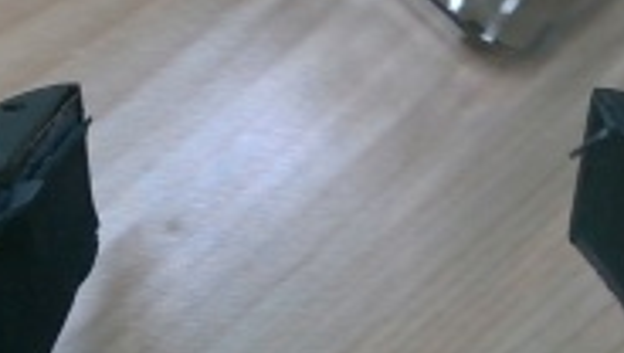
- the spot at <378, 62> z distance from camera: 14cm.
- 3D distance between the spot at <201, 276> and the spot at <334, 201>: 3cm.
- direct distance the spot at <167, 293>–the spot at <378, 62>: 6cm.
- the spot at <544, 324> / the spot at <415, 113> distance: 4cm.
- lens-to-spot at <167, 293> distance: 13cm.
- distance camera to the spot at <415, 113>: 14cm.
